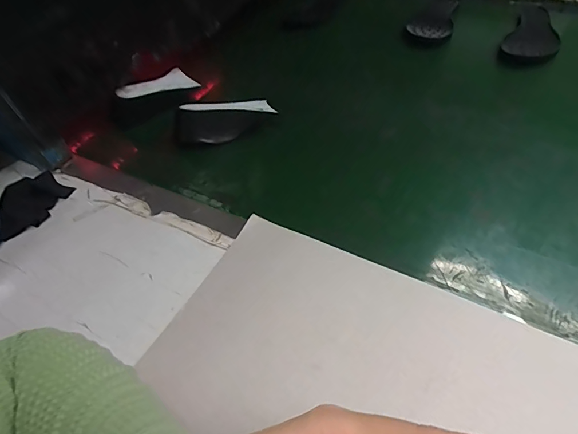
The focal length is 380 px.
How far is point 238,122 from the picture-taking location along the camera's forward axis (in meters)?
0.58

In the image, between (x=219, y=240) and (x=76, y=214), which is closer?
(x=219, y=240)

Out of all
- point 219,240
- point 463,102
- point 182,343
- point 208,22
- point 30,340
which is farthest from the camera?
point 208,22

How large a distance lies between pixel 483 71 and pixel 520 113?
117 mm

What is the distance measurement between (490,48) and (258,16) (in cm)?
44.6

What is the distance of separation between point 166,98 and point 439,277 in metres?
0.54

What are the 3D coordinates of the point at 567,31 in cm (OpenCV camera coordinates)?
(51.8, -34.5, 71.3)

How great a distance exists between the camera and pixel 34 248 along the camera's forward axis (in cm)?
44.9

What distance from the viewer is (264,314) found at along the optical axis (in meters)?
0.36

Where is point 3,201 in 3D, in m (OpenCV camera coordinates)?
(-0.360, -0.019, 0.485)

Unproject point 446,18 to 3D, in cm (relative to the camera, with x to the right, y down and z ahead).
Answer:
(32.0, -40.2, 77.9)

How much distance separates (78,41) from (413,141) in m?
0.44

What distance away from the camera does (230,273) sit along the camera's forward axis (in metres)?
0.39

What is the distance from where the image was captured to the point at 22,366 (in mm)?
247

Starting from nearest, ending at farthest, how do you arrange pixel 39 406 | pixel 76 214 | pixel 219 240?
pixel 39 406 < pixel 219 240 < pixel 76 214

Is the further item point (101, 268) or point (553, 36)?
point (553, 36)

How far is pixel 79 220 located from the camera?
1.563 feet

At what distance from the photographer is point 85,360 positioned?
0.797ft

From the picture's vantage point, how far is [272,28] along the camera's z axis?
32.13 inches

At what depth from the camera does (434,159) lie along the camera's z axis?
50.7 cm

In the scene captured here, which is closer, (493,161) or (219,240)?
(219,240)

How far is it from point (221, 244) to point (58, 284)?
176mm

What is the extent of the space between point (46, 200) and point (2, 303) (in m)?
0.14
